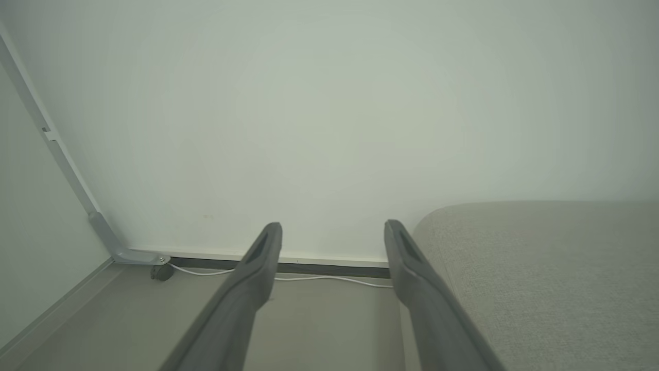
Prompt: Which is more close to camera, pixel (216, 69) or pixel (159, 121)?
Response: Pixel (216, 69)

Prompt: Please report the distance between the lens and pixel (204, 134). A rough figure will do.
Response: ~0.64 meters

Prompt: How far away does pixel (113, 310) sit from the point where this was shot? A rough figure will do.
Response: ~0.76 meters

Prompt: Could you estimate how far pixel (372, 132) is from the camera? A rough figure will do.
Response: ~0.57 meters

